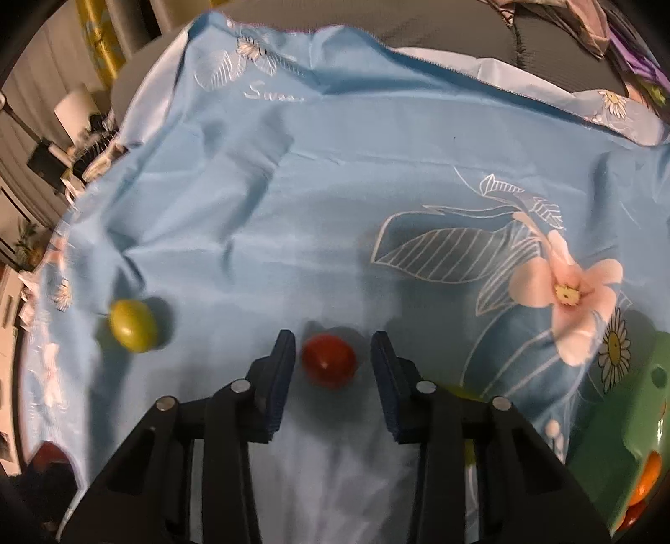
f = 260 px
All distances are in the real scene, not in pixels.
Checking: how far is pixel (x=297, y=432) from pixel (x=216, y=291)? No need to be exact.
10 centimetres

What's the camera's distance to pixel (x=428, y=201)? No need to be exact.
17 centimetres

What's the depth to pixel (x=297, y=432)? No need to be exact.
12 centimetres

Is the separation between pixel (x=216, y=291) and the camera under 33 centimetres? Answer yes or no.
yes

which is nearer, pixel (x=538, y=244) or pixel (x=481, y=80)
pixel (x=538, y=244)

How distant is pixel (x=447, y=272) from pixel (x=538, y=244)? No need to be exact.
6 centimetres

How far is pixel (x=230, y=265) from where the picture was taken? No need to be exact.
15 centimetres

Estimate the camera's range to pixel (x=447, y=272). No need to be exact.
13 centimetres

